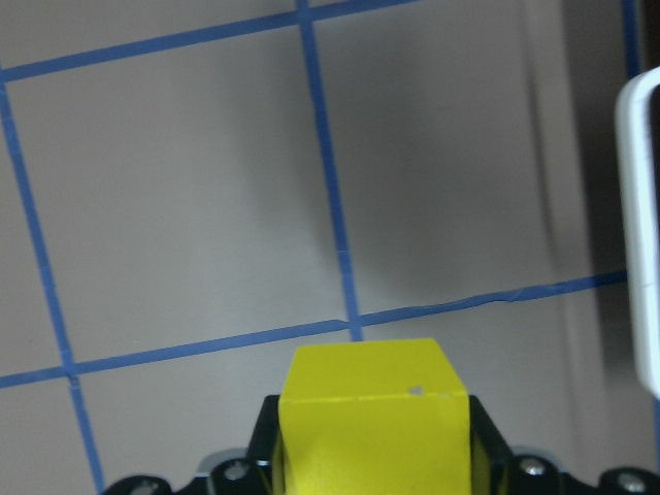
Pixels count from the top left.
Measured from the camera, pixel column 55, row 255 is 38.8 cm away.
In this image, the depth of pixel column 579, row 476 is roughly 41.6 cm.
Pixel column 464, row 333 is at a depth of 39.8 cm.
From the lens, pixel column 588, row 72 is about 36.8 cm away.
The Euclidean distance from pixel column 466, row 282 to pixel column 539, row 193 measures 9.1 cm.
The distance from the camera to pixel column 466, row 282 is 39.2 cm.
The distance between the lens and pixel column 539, row 193 is 38.1 cm.
